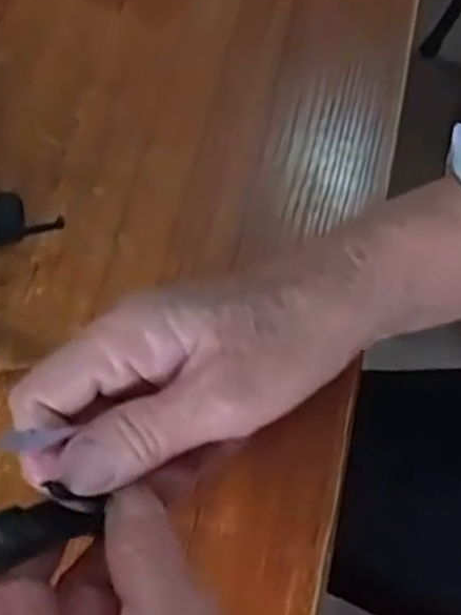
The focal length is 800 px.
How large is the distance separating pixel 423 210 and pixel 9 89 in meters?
0.243

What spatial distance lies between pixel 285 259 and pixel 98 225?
13.8 centimetres

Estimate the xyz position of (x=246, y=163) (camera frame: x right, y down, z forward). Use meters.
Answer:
(0.008, -0.077, 0.423)

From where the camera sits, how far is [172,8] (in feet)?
1.394

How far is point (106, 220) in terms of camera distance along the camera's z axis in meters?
0.382

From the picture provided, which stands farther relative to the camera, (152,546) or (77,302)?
(77,302)

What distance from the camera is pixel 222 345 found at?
25.5 cm

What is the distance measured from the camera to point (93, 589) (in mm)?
269

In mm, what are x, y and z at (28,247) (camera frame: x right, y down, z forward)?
(-97, -29, 379)

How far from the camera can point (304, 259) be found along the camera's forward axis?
27.2 centimetres

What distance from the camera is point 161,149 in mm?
402

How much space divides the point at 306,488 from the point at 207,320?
0.115 metres

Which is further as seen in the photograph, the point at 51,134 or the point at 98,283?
the point at 51,134

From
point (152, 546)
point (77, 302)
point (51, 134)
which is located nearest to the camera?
point (152, 546)

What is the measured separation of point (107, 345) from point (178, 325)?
23 mm

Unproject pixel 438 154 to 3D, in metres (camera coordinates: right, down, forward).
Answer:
(0.267, -0.201, 1.045)

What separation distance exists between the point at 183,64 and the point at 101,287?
134mm

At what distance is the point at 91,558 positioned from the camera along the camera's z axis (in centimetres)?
27.6

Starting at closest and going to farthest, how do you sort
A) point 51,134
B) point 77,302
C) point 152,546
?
point 152,546, point 77,302, point 51,134

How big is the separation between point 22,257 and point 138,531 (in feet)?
0.566

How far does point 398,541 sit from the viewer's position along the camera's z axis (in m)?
0.495

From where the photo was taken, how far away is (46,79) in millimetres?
417
